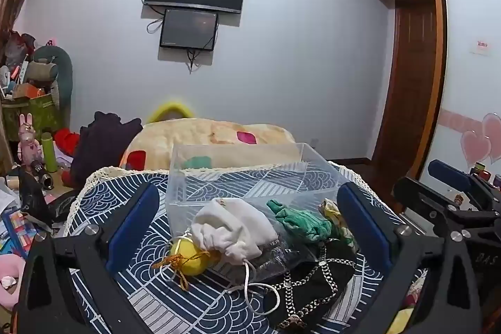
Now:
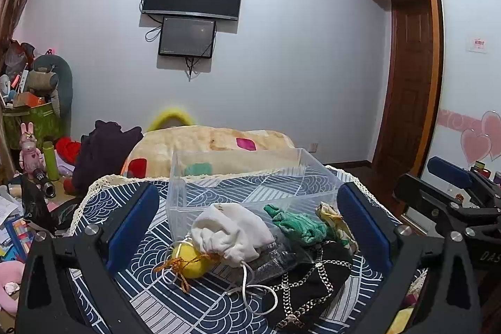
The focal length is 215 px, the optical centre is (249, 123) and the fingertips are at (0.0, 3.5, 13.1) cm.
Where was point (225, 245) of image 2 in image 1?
[227, 242]
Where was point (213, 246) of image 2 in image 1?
[215, 243]
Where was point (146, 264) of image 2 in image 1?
[144, 260]
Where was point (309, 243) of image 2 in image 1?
[313, 241]
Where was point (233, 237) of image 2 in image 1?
[235, 234]
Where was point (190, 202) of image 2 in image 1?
[190, 195]
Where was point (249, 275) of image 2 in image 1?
[251, 273]
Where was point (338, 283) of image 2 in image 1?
[342, 282]
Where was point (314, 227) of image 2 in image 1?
[319, 224]
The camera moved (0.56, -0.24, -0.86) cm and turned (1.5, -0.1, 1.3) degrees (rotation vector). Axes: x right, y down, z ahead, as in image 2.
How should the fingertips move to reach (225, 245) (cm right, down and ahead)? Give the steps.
In image 1: (227, 242)
Lens distortion: too large to triangulate
Estimated depth ≈ 18.3 cm
Right of the camera ≈ -2.3 cm
Down from the camera ≈ 11.7 cm
From the fingertips = (right, down, depth) - fingertips = (-2.3, 11.7, 18.3) - (0.0, 3.5, 13.1) = (-2.3, 8.2, 5.2) cm
If I closed now, would that point be between the fingertips? no
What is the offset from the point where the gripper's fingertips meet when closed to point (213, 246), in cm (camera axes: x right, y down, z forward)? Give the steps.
In image 1: (215, 243)
Lens distortion: too large to triangulate
Estimated depth ≈ 18.4 cm
Right of the camera ≈ -3.4 cm
Down from the camera ≈ 12.0 cm
From the fingertips = (right, down, depth) - fingertips = (-3.4, 12.0, 18.4) - (0.0, 3.5, 13.1) = (-3.4, 8.5, 5.3) cm
If I closed now, would that point be between the fingertips? no
